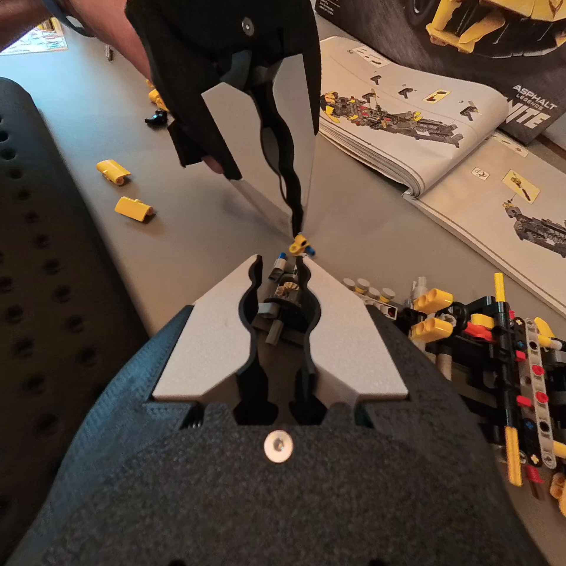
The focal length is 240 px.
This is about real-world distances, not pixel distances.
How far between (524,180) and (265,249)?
0.304 meters

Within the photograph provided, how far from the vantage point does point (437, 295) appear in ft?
0.384

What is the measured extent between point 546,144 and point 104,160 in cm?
51.4

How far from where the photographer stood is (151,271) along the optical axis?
0.174 metres

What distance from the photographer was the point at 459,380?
0.167 m

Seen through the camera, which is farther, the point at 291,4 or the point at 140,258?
the point at 140,258

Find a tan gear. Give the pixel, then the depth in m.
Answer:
(291, 286), 0.160 m

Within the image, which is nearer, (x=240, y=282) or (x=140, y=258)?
(x=240, y=282)

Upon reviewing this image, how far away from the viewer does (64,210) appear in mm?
165

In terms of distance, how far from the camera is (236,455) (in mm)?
48

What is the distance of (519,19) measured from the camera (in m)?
0.249

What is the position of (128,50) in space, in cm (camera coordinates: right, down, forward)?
(-7.9, -12.0, 12.2)

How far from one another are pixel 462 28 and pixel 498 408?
411mm

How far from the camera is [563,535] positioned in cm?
13.6

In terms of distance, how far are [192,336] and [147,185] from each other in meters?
0.184

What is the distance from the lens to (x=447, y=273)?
0.204m

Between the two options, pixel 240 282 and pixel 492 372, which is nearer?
pixel 240 282

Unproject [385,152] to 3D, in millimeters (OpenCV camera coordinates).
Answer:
(102, -129, 235)
